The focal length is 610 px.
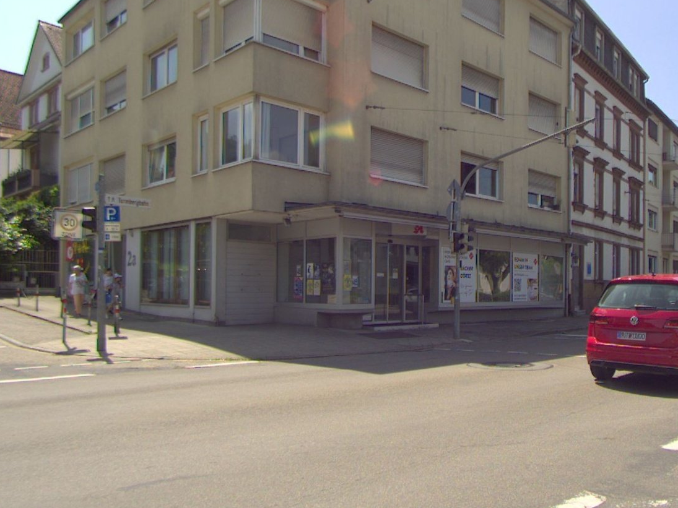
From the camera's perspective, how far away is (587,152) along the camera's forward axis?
28.2 meters

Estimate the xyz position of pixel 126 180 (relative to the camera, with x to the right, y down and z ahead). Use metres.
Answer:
(-7.28, -2.42, 22.16)

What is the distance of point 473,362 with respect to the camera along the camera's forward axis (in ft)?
34.3

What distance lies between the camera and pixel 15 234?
28823 millimetres

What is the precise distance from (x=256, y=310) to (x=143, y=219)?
5405 millimetres

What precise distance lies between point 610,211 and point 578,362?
82.6ft

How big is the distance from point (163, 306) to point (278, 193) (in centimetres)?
612

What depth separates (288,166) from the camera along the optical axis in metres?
16.9

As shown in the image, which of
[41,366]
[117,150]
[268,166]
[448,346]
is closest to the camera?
[41,366]

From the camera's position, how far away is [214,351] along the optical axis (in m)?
13.0

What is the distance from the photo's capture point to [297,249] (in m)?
19.6

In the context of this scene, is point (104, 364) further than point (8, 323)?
No

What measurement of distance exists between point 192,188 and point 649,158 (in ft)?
102

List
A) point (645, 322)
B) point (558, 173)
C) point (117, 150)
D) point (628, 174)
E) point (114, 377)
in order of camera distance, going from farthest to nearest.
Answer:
1. point (628, 174)
2. point (558, 173)
3. point (117, 150)
4. point (114, 377)
5. point (645, 322)

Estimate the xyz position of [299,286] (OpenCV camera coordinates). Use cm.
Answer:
(-108, 89, 1777)

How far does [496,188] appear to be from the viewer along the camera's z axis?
22.4 meters

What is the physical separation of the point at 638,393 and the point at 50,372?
8.62 m

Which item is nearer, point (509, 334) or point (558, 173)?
point (509, 334)

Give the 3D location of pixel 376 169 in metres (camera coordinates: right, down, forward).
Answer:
(1.16, -2.44, 18.48)

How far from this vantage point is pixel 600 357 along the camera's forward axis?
25.2 feet

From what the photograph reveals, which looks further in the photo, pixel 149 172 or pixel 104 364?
pixel 149 172

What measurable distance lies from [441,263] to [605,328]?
1183cm

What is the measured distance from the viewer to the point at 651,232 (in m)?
37.6
